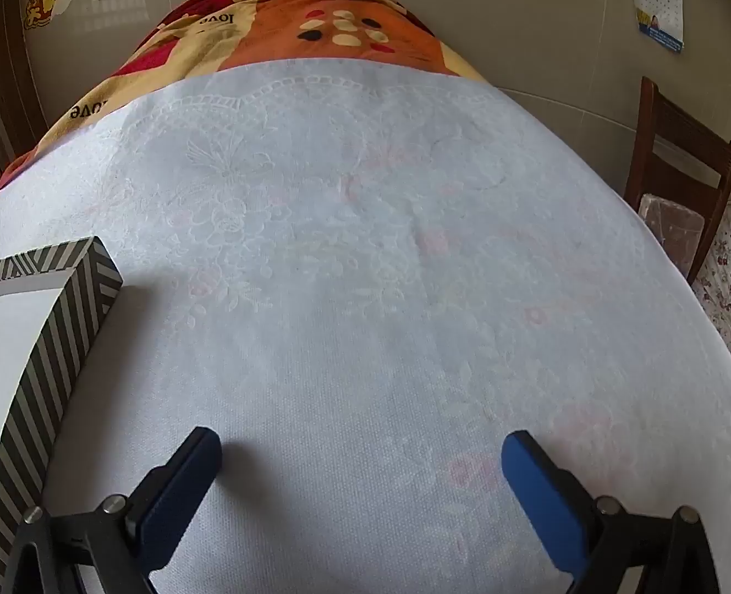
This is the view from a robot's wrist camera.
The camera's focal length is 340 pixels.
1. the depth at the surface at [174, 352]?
13.3 centimetres.
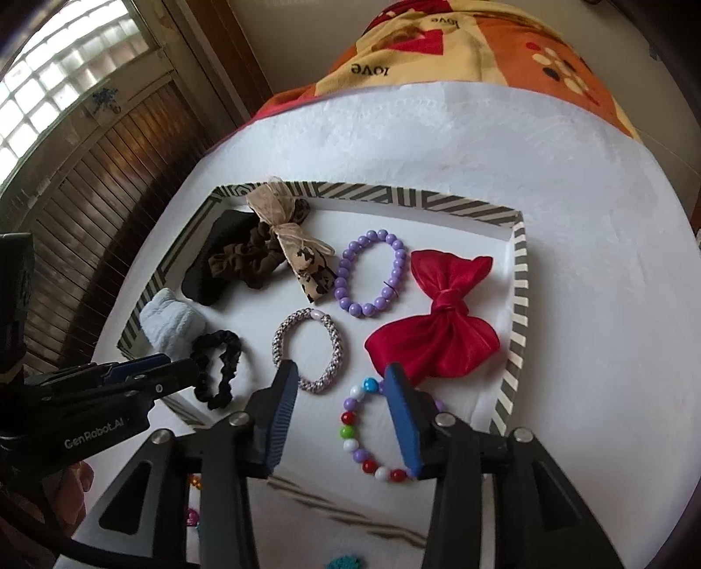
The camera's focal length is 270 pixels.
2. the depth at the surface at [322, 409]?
17.1 centimetres.
